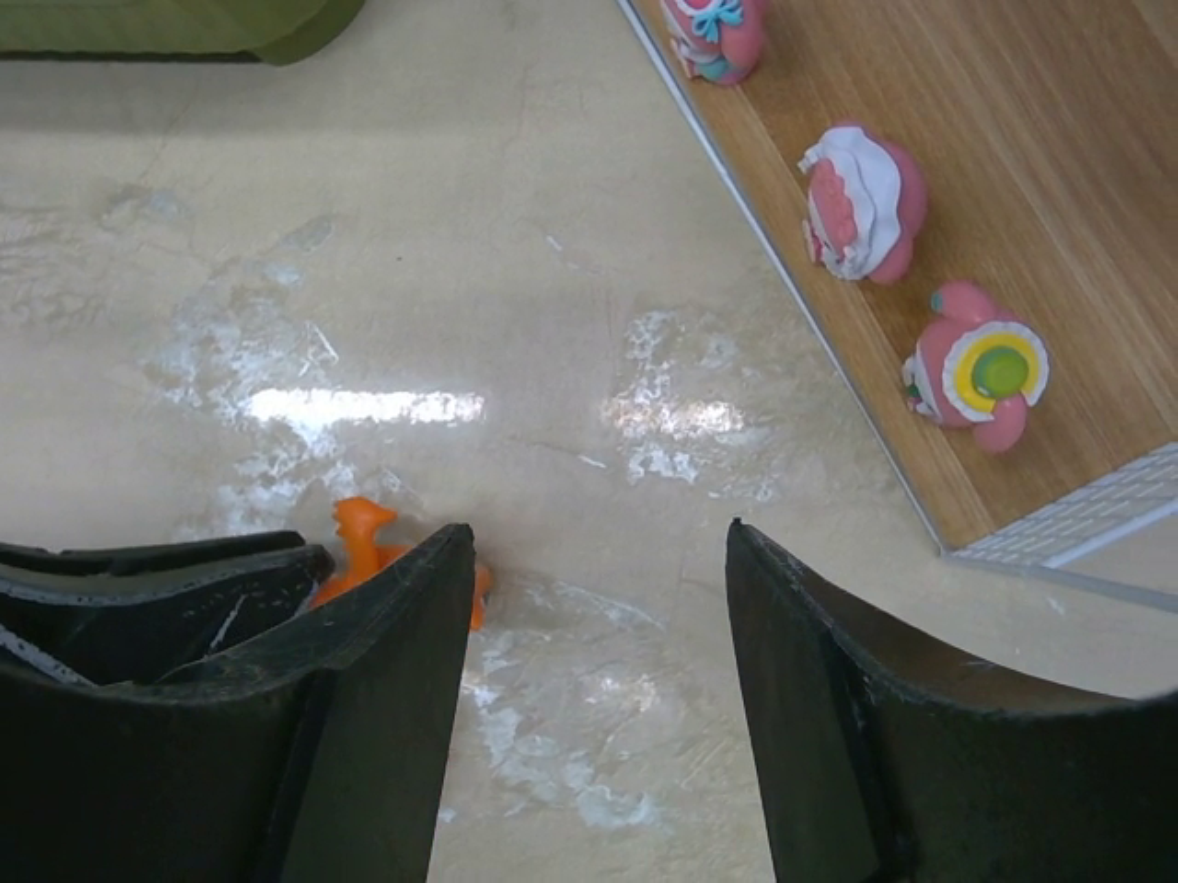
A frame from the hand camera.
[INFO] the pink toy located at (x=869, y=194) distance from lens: 23.8 cm
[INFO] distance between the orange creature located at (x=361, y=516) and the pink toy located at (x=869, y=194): 22.8 cm
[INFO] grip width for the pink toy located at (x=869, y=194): 3.9 cm
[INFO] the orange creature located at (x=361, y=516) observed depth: 30.0 cm
